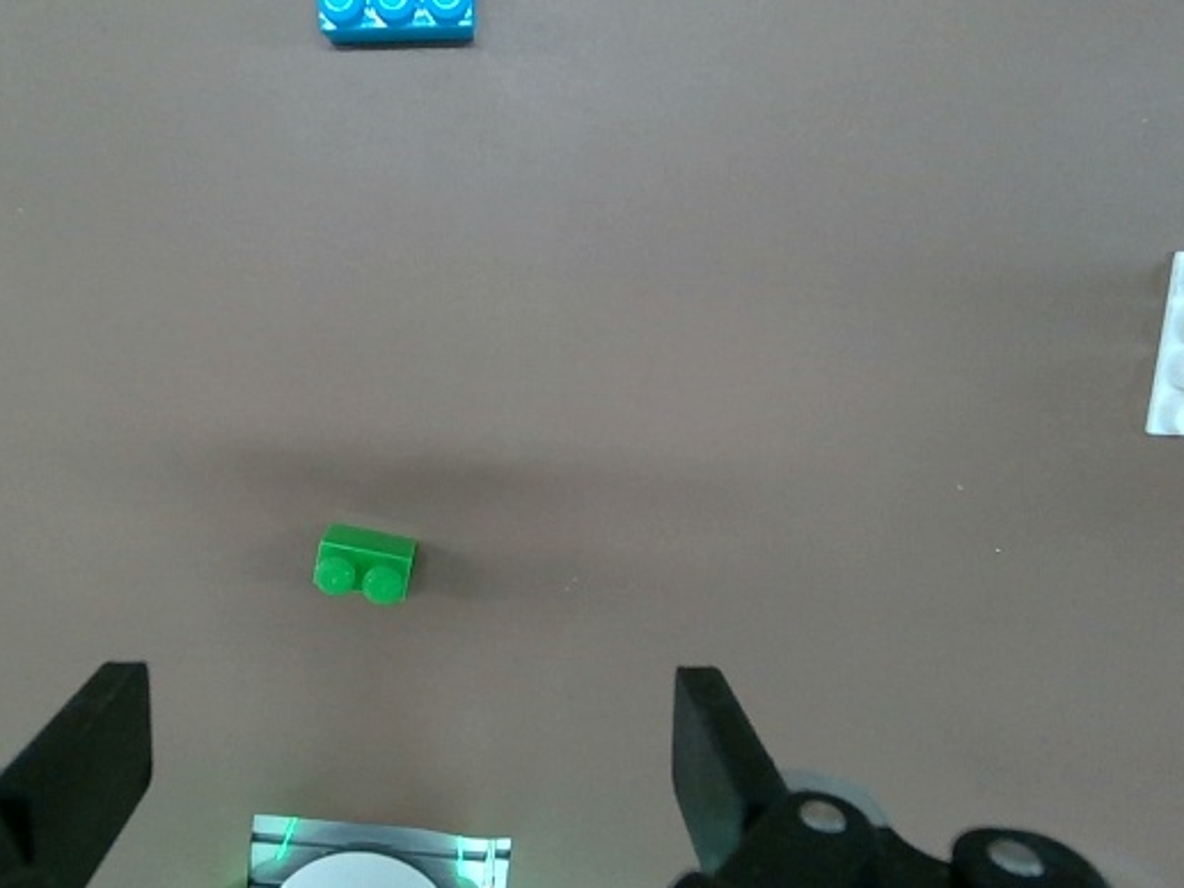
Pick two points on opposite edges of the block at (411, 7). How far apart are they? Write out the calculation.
Physical size ≈ 9.1 cm
Opposite edges: (319, 10), (472, 6)
Size in the image = √((472 - 319)² + (10 - 6)²) = 153 px
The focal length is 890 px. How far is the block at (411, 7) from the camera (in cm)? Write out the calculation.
Depth = focal length · physical size / size in the image = 890 · 9.1 / 153 = 52.9 cm
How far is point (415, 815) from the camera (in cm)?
65.9
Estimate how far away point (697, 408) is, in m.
0.613
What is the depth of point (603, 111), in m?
0.584
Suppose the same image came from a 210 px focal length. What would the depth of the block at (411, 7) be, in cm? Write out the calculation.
Depth = focal length · physical size / size in the image = 210 · 9.1 / 153 = 12.5 cm
